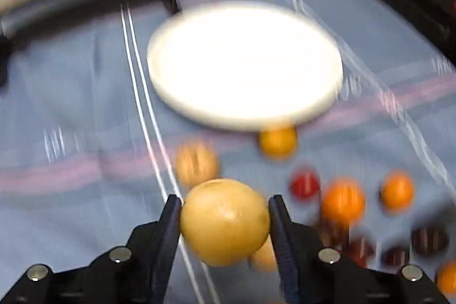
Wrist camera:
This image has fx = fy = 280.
The distance of the tan round fruit at <224, 218> from the red fruit at <304, 185> is about 18 cm.
The width of the tan round fruit at <224, 218> is 3 cm.
Looking through the camera, the tan round fruit at <224, 218> is about 10 cm away.
The physical width of the red fruit at <304, 185> comes out to 3 cm.
The red fruit at <304, 185> appears at a camera distance of 26 cm.
